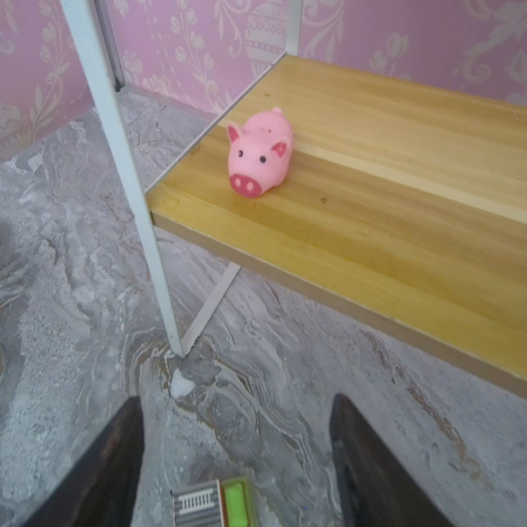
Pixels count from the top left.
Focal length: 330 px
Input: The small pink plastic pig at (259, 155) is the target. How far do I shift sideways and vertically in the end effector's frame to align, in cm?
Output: right by 1.2, up by 4.6
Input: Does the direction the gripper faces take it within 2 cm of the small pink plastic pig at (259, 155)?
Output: No.
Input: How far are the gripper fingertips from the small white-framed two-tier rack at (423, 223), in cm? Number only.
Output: 12.3
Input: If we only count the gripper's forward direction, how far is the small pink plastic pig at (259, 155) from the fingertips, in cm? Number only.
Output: 9.3
